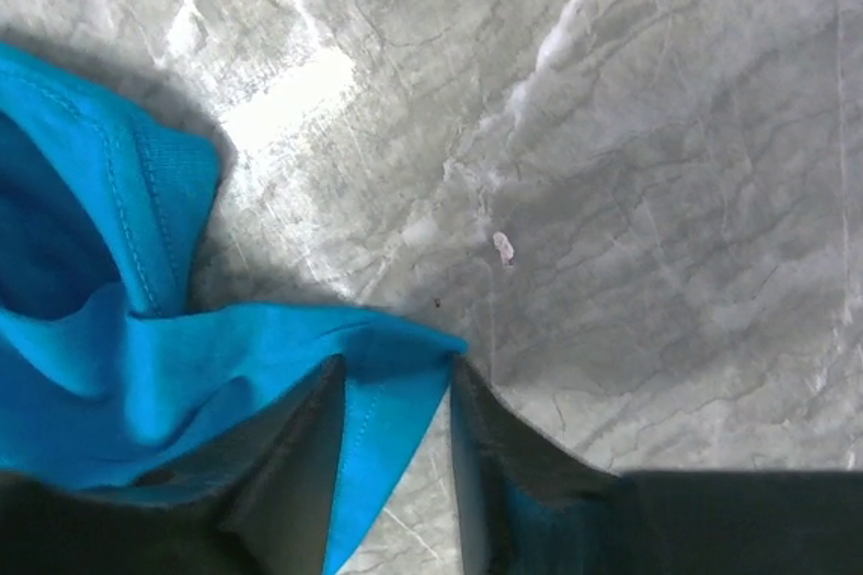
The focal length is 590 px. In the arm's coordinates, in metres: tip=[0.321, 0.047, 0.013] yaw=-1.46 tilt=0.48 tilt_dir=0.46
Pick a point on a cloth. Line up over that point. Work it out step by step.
Cloth: pixel (70, 372)
Where the gripper would land: (397, 367)
Offset right in the picture ≈ -0.074 m
Offset up in the picture ≈ 0.005 m
Picture right, in the arm's axes = (cos(yaw), sin(yaw)) = (cos(-1.46), sin(-1.46)) = (0.111, -0.994)
Picture up, in the arm's axes = (-sin(yaw), cos(yaw)) = (0.994, 0.111)
Move = offset right * picture right + offset up * picture up = -0.074 * (0.111, -0.994) + 0.005 * (0.994, 0.111) = (-0.003, 0.074) m
Target = tip + move = (0.321, 0.047) + (-0.003, 0.074) = (0.318, 0.121) m
Length of the move = sqrt((-0.003)^2 + 0.074^2) = 0.074 m
Lined up already (within 0.02 m)? 0.074 >= 0.02, so no
